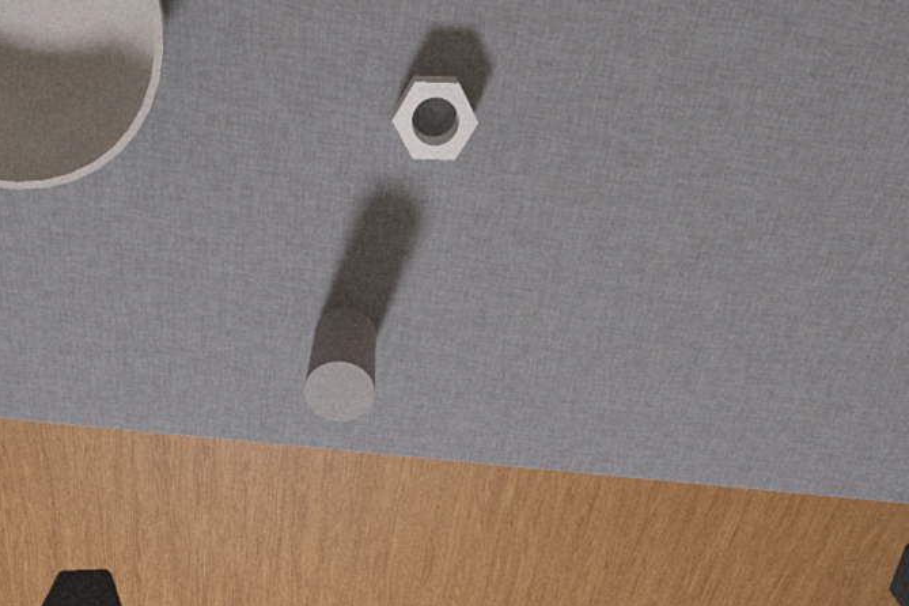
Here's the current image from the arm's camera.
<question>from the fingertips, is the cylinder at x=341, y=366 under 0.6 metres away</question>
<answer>yes</answer>
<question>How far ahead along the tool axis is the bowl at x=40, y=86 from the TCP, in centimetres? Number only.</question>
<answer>28.1</answer>
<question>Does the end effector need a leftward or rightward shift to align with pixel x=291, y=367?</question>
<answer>left</answer>
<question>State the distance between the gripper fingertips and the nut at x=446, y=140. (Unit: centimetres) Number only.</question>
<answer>27.6</answer>
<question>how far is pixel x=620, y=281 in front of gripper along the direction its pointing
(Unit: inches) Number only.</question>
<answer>11.4</answer>
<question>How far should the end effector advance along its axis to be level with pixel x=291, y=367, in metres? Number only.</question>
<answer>0.284</answer>
